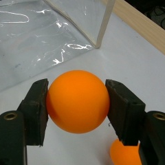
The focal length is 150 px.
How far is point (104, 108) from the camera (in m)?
0.076
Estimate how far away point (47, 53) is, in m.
0.284
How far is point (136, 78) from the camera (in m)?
0.267
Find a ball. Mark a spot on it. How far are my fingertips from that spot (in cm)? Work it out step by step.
Where the fingertips would meet: pixel (76, 91), depth ≈ 11.2 cm
Ball: pixel (78, 100), depth ≈ 6.8 cm
Ahead = object depth − fingertip depth = 6.8 − 11.2 = -4.4 cm
Right of the fingertips ≈ -0.3 cm
Down from the fingertips ≈ 0.2 cm
Distance = √(ahead² + right² + down²) = √((-4.4)² + (-0.3)² + 0.2²) = 4.4 cm
